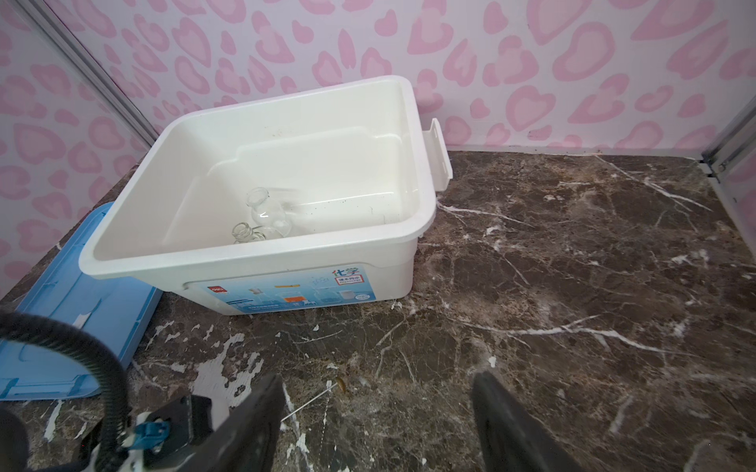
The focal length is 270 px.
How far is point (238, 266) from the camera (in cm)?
24.2
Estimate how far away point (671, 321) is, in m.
0.29
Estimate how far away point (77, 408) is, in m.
0.34
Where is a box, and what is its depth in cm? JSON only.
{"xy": [286, 249], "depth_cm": 20.7}
